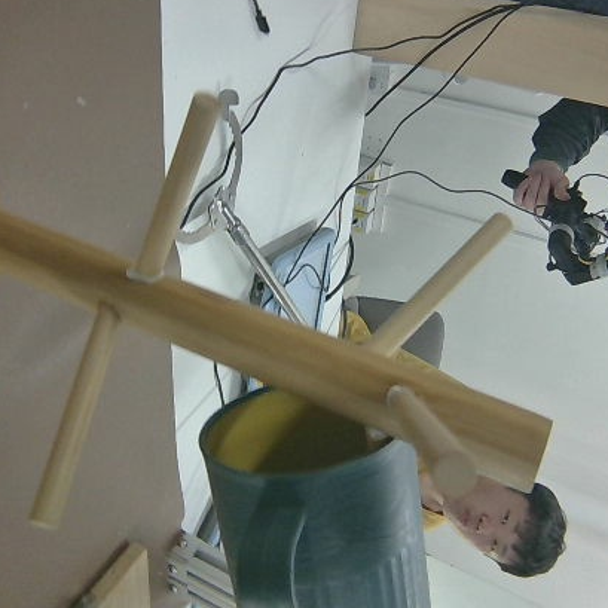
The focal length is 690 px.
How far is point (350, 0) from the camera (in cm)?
97.5
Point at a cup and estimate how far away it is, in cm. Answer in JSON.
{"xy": [317, 504], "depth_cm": 22.0}
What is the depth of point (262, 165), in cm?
87.8
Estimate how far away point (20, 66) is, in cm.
34.9
